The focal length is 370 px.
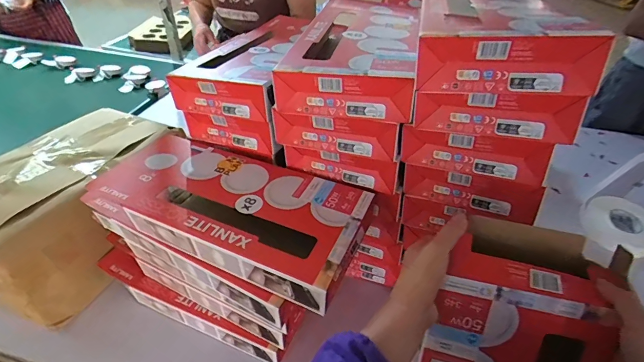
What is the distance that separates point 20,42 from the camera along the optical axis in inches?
69.90

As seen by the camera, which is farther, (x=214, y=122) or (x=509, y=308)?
(x=214, y=122)

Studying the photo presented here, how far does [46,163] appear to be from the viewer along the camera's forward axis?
0.72 metres

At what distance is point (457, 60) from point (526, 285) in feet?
0.81

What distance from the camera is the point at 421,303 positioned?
1.155ft

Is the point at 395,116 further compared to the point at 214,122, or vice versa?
the point at 214,122

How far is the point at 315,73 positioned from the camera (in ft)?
1.54

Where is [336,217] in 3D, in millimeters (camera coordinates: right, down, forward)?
(20, 51, 520)

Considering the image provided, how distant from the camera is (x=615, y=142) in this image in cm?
119.6

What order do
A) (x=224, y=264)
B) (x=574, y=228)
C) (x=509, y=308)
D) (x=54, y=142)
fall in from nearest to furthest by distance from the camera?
(x=509, y=308)
(x=224, y=264)
(x=54, y=142)
(x=574, y=228)

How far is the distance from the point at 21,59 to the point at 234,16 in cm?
102.9

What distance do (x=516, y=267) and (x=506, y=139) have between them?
156 millimetres

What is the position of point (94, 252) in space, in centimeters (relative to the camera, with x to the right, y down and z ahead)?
(-43.8, 13.7, 71.3)

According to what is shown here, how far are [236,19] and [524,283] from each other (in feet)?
4.22

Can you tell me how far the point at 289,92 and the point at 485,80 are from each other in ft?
0.78

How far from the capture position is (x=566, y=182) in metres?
1.04

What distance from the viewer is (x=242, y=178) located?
58.5 cm

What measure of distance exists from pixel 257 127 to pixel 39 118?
1.72 meters

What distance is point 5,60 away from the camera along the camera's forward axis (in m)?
1.61

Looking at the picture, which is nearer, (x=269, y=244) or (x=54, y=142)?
(x=269, y=244)

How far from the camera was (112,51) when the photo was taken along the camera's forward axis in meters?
1.74

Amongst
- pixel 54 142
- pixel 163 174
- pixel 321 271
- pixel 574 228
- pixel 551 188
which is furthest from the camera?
pixel 551 188

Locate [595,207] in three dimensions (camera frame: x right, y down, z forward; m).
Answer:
(0.696, 0.069, 0.945)
